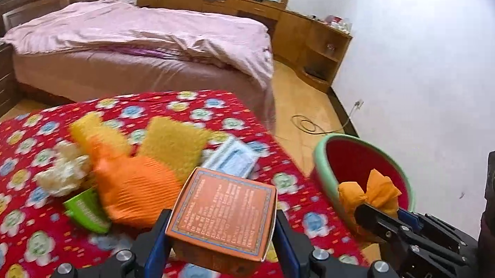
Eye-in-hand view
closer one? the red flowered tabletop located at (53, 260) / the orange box the orange box
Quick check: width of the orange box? about 0.049 metres
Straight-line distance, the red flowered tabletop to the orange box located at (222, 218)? about 0.195 metres
